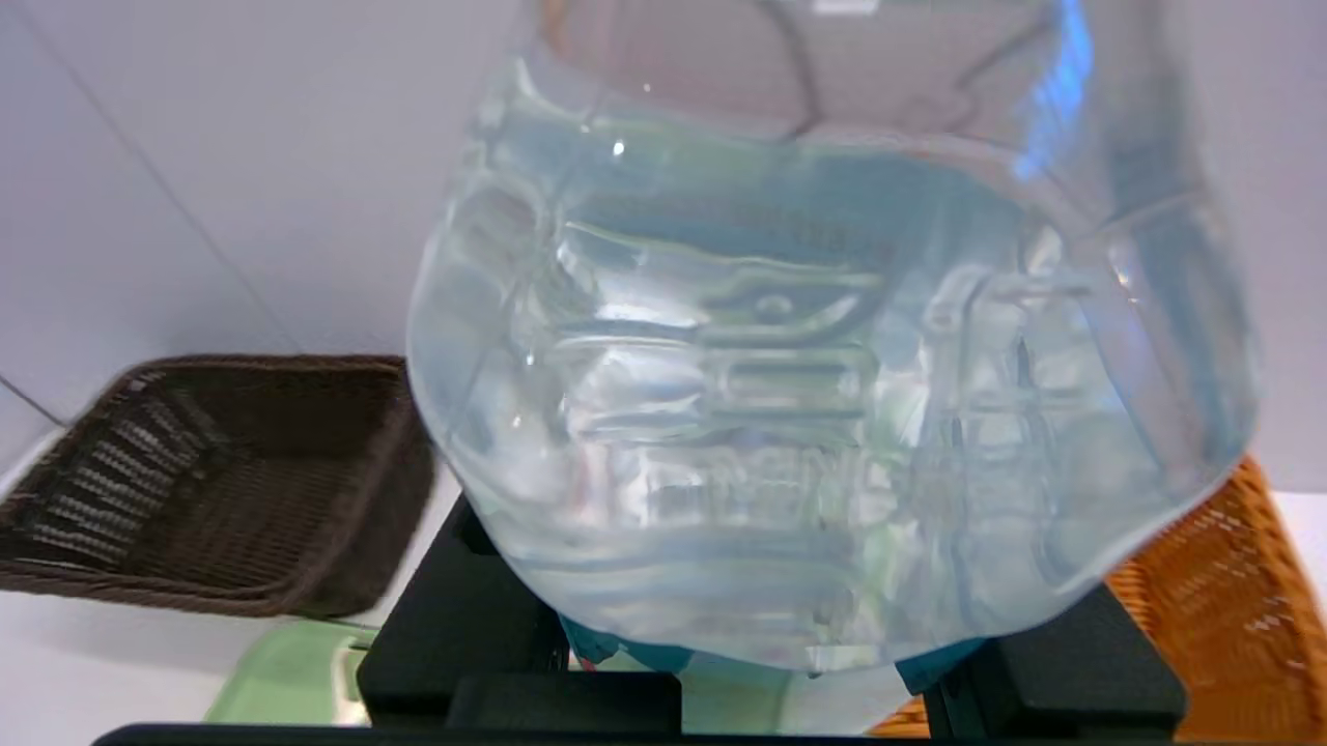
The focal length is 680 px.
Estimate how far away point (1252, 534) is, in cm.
31.7
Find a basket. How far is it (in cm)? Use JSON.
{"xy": [223, 498], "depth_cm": 60.0}
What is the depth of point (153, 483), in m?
0.587
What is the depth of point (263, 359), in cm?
55.2
